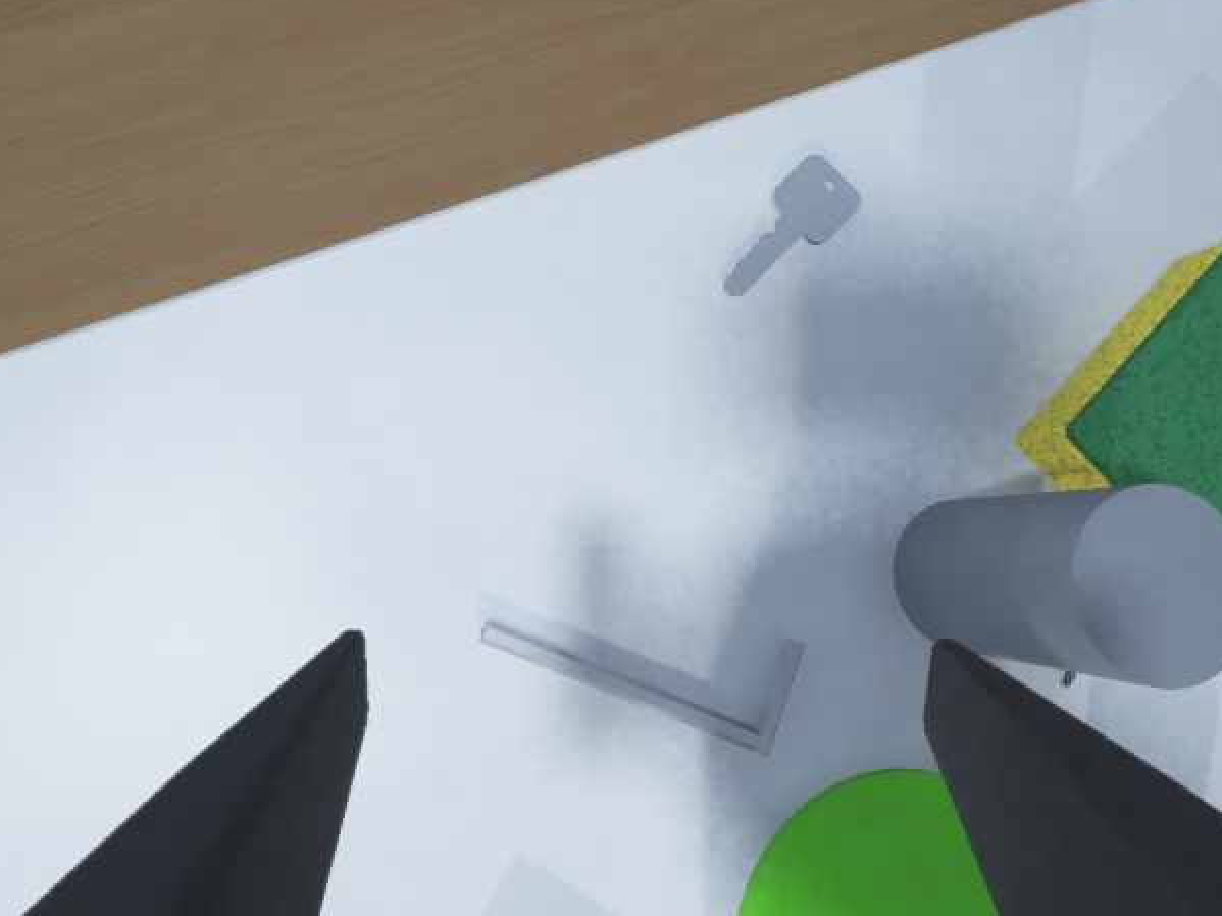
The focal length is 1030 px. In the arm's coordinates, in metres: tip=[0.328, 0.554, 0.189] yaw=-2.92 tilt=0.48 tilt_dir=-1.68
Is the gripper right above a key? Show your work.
Key: at (798, 219)
Where the gripper would land: (512, 606)
Offset right in the image: about 0.084 m
Offset up in the image: about 0.115 m
Image right, in the arm's axes = (cos(yaw), sin(yaw)) = (cos(-2.92), sin(-2.92)) = (-0.976, -0.220)
Image up, in the arm's axes = (-sin(yaw), cos(yaw)) = (0.220, -0.976)
Move = offset right * image right + offset up * image up = 0.084 * (-0.976, -0.220) + 0.115 * (0.220, -0.976) = (-0.057, -0.131) m
Goal = tip + move = (0.328, 0.554) + (-0.057, -0.131) = (0.271, 0.423) m
Distance to move = sqrt((-0.057)^2 + (-0.131)^2) = 0.143 m
Lined up (within 0.02 m)? 0.143 >= 0.02, so no
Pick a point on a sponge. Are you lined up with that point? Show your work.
Sponge: at (1188, 390)
Where the gripper would land: (512, 606)
Offset right in the image: about 0.188 m
Offset up in the image: about 0.062 m
Image right, in the arm's axes = (cos(yaw), sin(yaw)) = (cos(-2.92), sin(-2.92)) = (-0.976, -0.220)
Image up, in the arm's axes = (-sin(yaw), cos(yaw)) = (0.220, -0.976)
Move = offset right * image right + offset up * image up = 0.188 * (-0.976, -0.220) + 0.062 * (0.220, -0.976) = (-0.170, -0.102) m
Goal = tip + move = (0.328, 0.554) + (-0.170, -0.102) = (0.158, 0.452) m
Distance to move = sqrt((-0.170)^2 + (-0.102)^2) = 0.198 m
Lined up (within 0.02 m)? 0.198 >= 0.02, so no
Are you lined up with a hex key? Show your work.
Hex key: at (655, 696)
Where the gripper would land: (512, 606)
Offset right in the image: about 0.040 m
Offset up in the image: about -0.024 m
Image right, in the arm's axes = (cos(yaw), sin(yaw)) = (cos(-2.92), sin(-2.92)) = (-0.976, -0.220)
Image up, in the arm's axes = (-sin(yaw), cos(yaw)) = (0.220, -0.976)
Move = offset right * image right + offset up * image up = 0.040 * (-0.976, -0.220) + (-0.024) * (0.220, -0.976) = (-0.044, 0.015) m
Goal = tip + move = (0.328, 0.554) + (-0.044, 0.015) = (0.284, 0.569) m
Distance to move = sqrt((-0.044)^2 + 0.015^2) = 0.046 m
Lined up (within 0.02 m)? 0.046 >= 0.02, so no
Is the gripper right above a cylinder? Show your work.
Cylinder: at (1082, 582)
Where the gripper would land: (512, 606)
Offset right in the image: about 0.115 m
Offset up in the image: about 0.010 m
Image right, in the arm's axes = (cos(yaw), sin(yaw)) = (cos(-2.92), sin(-2.92)) = (-0.976, -0.220)
Image up, in the arm's axes = (-sin(yaw), cos(yaw)) = (0.220, -0.976)
Move = offset right * image right + offset up * image up = 0.115 * (-0.976, -0.220) + 0.010 * (0.220, -0.976) = (-0.110, -0.035) m
Goal = tip + move = (0.328, 0.554) + (-0.110, -0.035) = (0.218, 0.519) m
Distance to move = sqrt((-0.110)^2 + (-0.035)^2) = 0.115 m
Lined up (within 0.02 m)? 0.115 >= 0.02, so no
